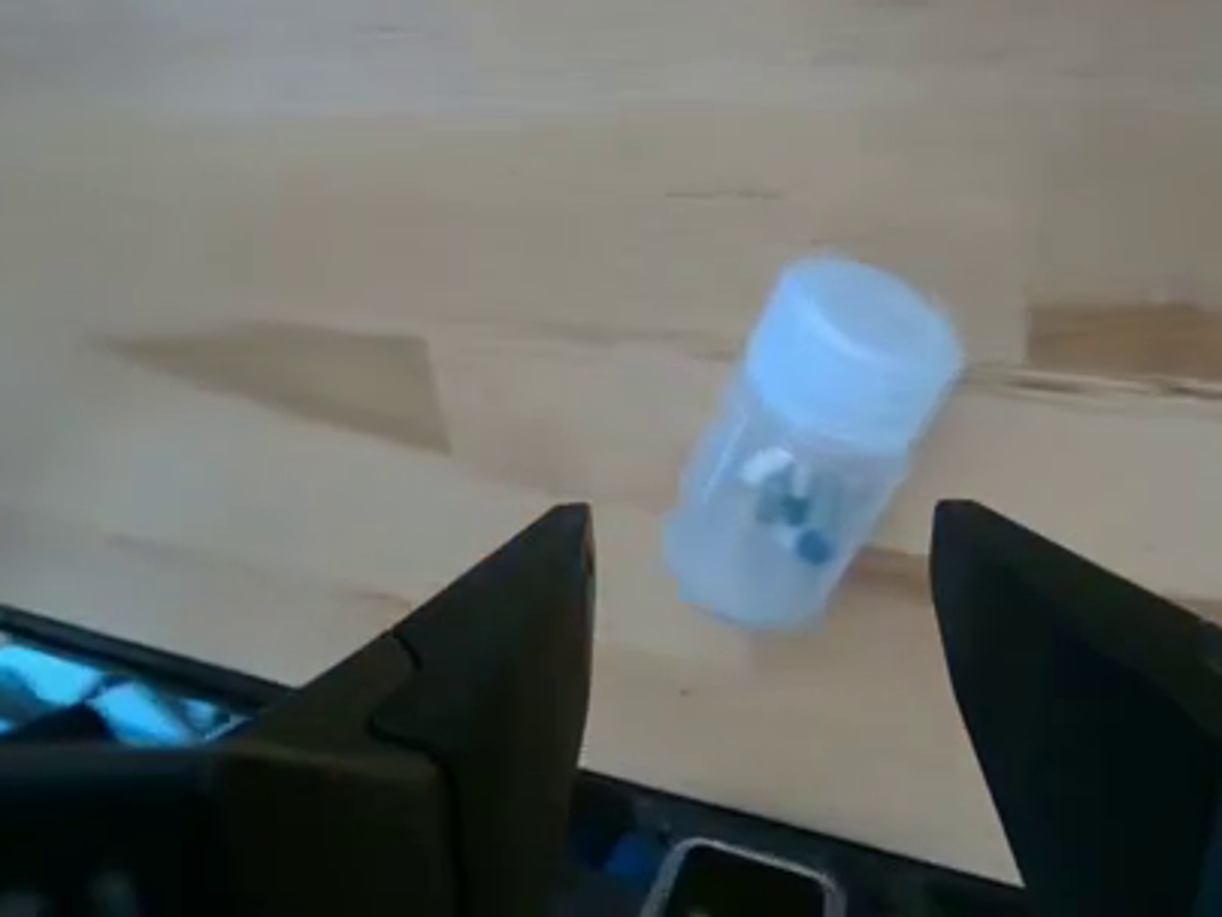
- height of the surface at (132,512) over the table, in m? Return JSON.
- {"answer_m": 0.00}
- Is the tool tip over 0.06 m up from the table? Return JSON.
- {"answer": true}
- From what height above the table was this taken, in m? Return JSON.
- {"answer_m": 0.15}
